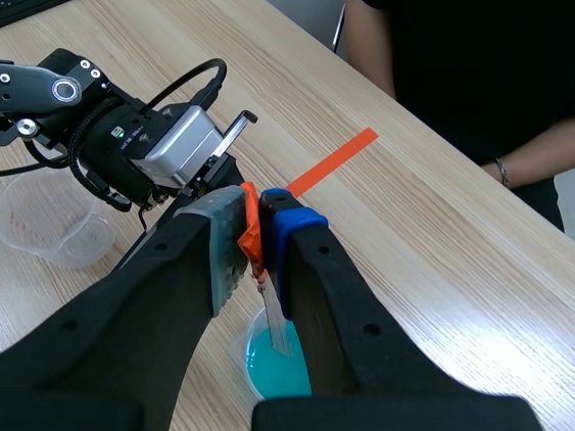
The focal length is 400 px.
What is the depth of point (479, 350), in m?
0.402
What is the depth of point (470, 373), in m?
0.392
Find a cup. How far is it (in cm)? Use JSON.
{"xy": [47, 219], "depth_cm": 45.7}
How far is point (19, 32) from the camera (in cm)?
60.8
